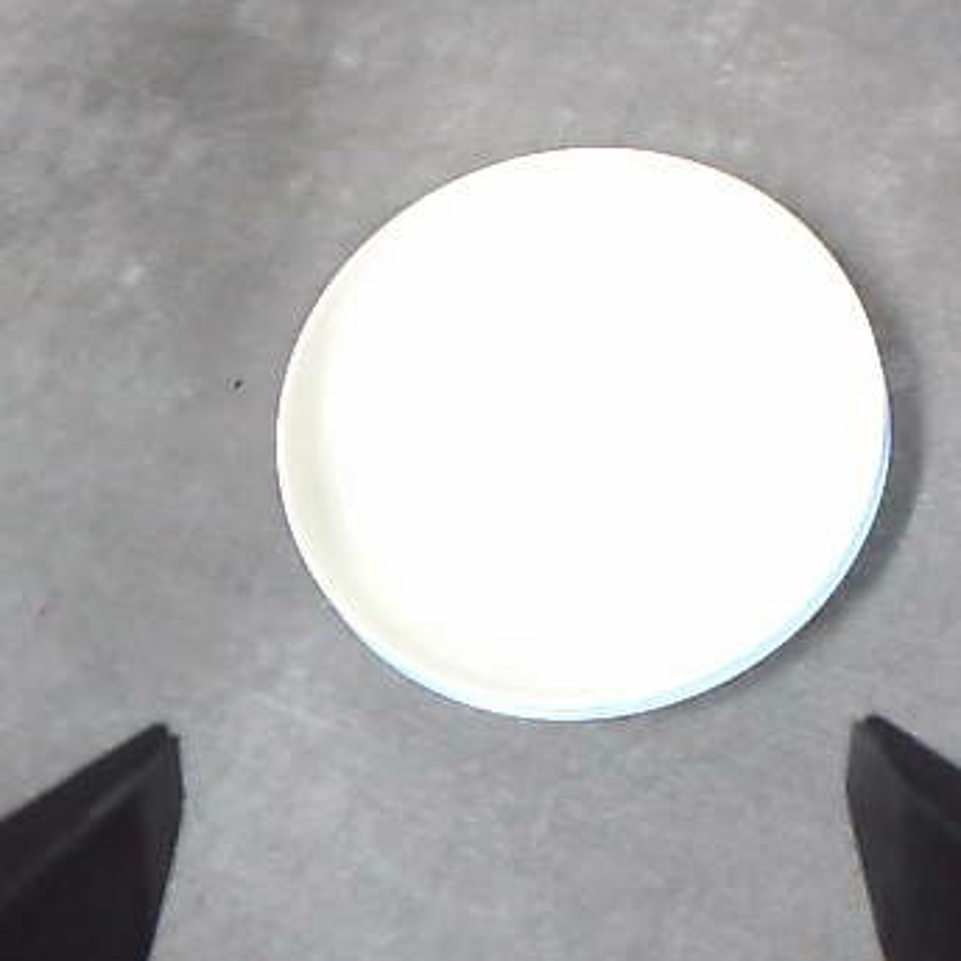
Compared with the jaws, the white plate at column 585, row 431 is off to the right.
The camera sees the white plate at a depth of 441 mm.
